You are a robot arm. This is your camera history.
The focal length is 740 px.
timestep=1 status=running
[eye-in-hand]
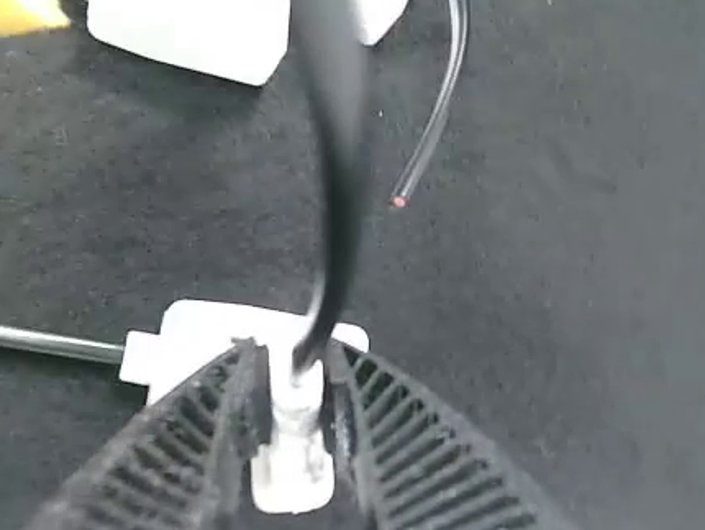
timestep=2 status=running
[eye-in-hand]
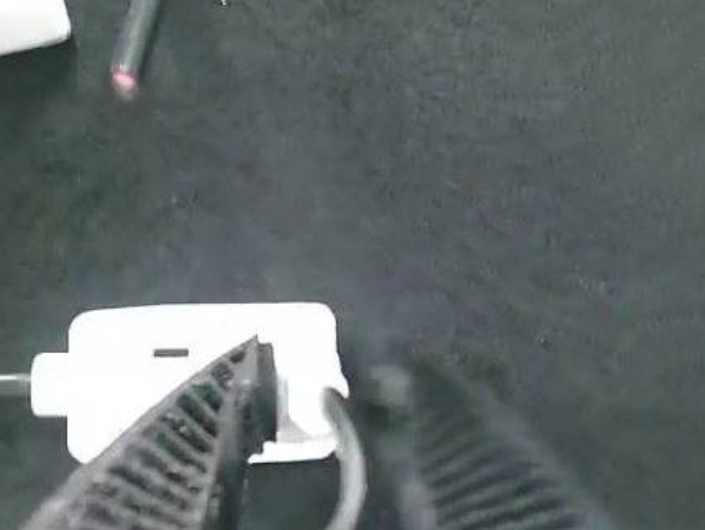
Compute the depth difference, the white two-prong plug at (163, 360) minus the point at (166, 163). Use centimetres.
approx. -3.4 cm
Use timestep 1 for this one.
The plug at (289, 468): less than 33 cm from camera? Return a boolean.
true
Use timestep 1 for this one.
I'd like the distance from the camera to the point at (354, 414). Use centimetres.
approx. 11.2 cm
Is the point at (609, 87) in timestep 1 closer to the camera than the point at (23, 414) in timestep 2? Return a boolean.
false
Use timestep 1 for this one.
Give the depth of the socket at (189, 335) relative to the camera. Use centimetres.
approx. 17.0 cm
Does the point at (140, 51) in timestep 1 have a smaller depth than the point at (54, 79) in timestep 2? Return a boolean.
false
